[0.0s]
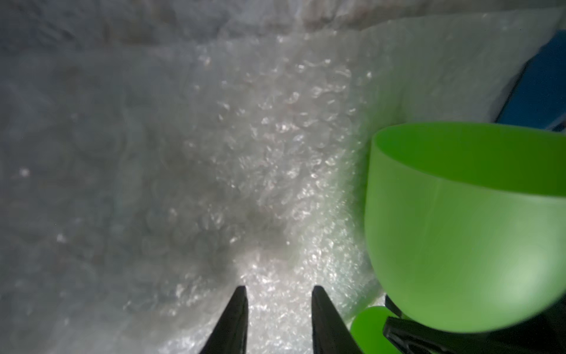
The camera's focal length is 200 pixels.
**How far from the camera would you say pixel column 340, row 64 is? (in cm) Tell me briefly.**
Along the camera's viewing axis, pixel column 340, row 64 is 8.4 cm out.

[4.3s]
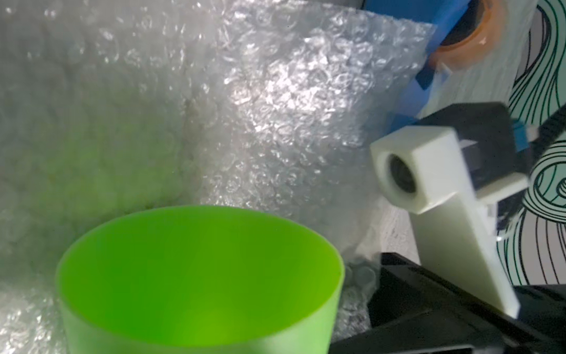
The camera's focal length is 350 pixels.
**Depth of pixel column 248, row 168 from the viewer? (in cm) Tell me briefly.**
The camera is separated from pixel column 248, row 168 by 16.4 cm.

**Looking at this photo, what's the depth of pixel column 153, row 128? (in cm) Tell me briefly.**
Along the camera's viewing axis, pixel column 153, row 128 is 12.1 cm out.

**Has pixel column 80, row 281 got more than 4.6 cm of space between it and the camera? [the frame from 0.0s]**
yes

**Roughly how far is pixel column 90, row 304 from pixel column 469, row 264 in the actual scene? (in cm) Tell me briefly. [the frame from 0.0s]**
distance from pixel column 90, row 304 to pixel column 469, row 264 is roughly 13.8 cm

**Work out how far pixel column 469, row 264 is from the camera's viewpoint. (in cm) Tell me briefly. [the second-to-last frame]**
The depth of pixel column 469, row 264 is 7.1 cm.

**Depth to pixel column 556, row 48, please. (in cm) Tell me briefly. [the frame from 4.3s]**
Pixel column 556, row 48 appears at a camera distance of 61.4 cm.

